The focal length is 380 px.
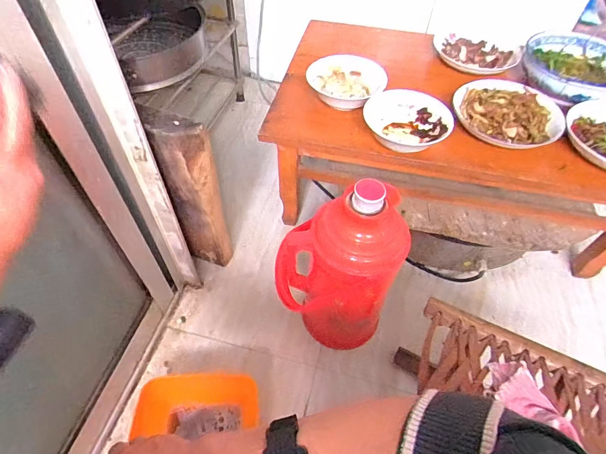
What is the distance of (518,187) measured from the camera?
2.589 feet

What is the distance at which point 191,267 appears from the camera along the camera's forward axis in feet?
2.645

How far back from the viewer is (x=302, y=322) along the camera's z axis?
2.651 feet

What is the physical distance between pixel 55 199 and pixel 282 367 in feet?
1.625

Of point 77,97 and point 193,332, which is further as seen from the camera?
point 193,332

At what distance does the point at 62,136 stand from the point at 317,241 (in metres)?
0.354

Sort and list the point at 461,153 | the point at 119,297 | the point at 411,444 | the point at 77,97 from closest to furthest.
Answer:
1. the point at 411,444
2. the point at 77,97
3. the point at 119,297
4. the point at 461,153

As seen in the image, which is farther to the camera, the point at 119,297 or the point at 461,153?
the point at 461,153

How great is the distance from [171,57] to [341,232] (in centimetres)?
61.8

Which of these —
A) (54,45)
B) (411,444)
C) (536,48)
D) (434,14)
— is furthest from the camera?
(434,14)

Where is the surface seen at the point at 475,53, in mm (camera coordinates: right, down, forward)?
(405, -409, 889)

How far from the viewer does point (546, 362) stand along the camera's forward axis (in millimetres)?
523

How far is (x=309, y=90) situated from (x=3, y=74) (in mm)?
556

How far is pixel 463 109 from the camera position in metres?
0.755

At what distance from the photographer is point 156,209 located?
652 millimetres

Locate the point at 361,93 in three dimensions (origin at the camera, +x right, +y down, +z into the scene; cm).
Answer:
(12.0, -27.2, 77.3)

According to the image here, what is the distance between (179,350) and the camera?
2.535 ft

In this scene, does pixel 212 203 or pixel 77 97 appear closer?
pixel 77 97

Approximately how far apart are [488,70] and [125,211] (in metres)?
0.812

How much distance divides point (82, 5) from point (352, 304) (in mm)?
527

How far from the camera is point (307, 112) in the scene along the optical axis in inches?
31.40

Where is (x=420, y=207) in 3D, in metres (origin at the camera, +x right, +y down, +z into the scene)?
(0.249, -0.040, 0.802)

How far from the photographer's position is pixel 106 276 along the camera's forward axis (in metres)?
0.601
